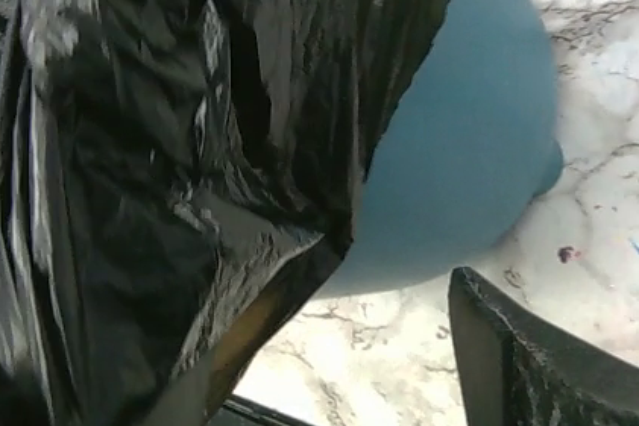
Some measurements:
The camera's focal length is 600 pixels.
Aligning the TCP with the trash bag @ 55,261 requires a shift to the left.
